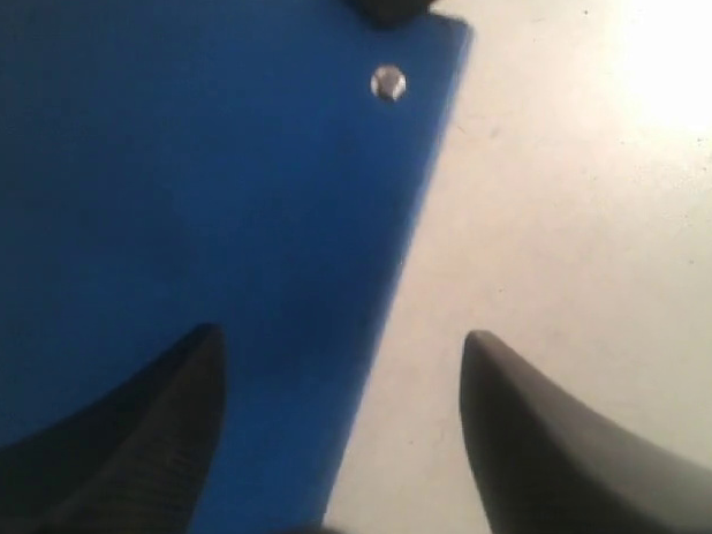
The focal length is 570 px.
**distance from camera to the surface at <547, 317>? Give it in centimeters. Leave out the unit.**
28.4

**Ranking the surface at <515, 389> and the surface at <404, 453> by distance from the camera, which comes out farther?**
surface at <404, 453>

**How far away from the viewer does the surface at <32, 475> sit? Give it in centimeters. Leave out the unit.**
6.3

**For this image, determine the depth of the surface at <423, 454>. Give it in centimeters. Leave out the unit.**
25.0

